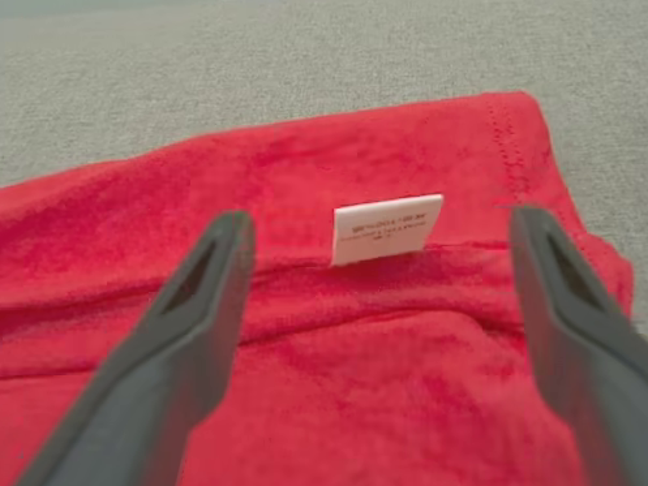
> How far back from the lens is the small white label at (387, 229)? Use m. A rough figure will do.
Roughly 0.18 m
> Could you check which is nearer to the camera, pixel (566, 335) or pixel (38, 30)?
Pixel (566, 335)
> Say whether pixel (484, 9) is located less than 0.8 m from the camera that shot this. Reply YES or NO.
YES
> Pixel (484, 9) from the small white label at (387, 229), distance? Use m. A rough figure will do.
Roughly 0.21 m
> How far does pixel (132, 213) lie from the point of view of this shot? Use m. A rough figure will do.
Roughly 0.21 m
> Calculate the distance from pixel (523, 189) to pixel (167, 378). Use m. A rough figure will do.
Roughly 0.16 m
